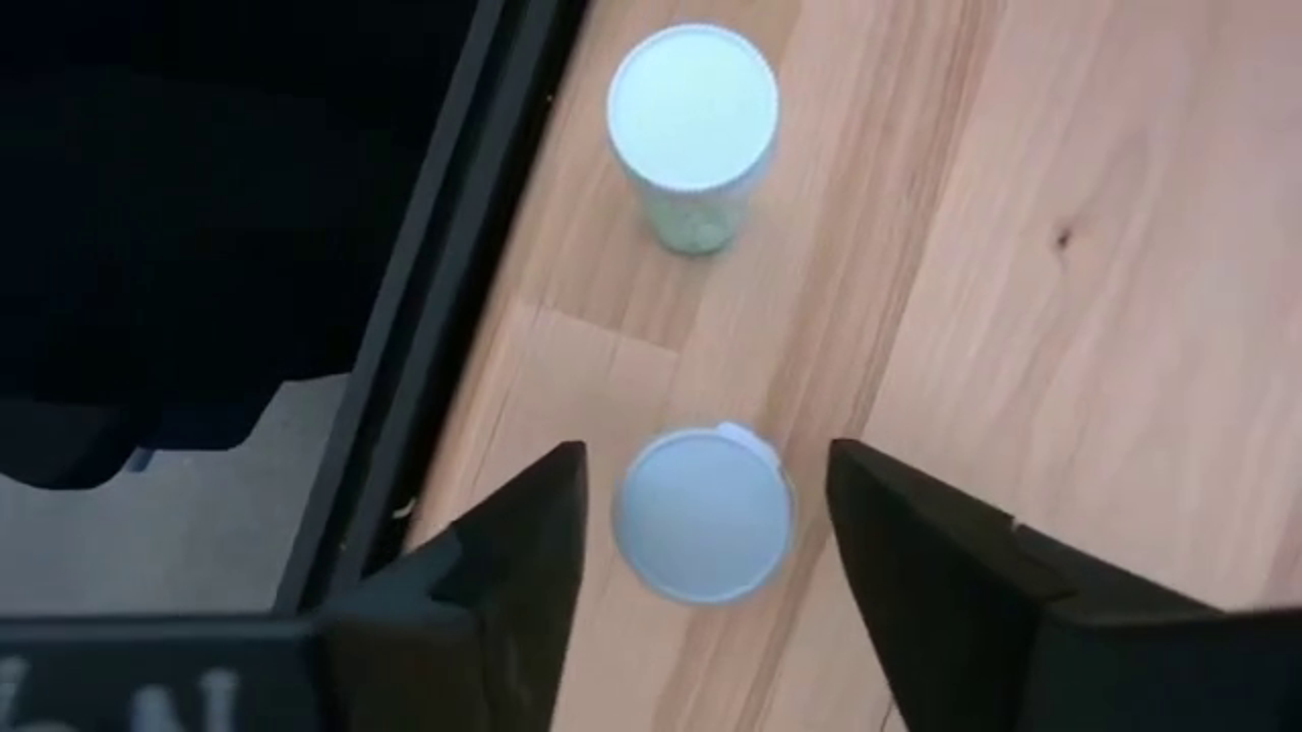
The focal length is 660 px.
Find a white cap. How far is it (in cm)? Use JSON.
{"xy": [702, 501], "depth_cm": 9.5}
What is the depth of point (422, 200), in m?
0.160
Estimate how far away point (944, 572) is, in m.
0.073
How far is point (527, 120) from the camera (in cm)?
16.2
